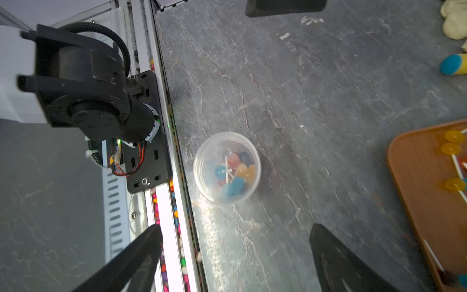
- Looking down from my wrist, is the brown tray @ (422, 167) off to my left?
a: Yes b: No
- b
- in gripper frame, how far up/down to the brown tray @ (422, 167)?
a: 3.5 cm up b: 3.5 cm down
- b
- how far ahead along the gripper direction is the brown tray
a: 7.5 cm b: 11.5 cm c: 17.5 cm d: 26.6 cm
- b
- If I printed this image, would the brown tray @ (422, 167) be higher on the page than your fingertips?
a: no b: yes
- b
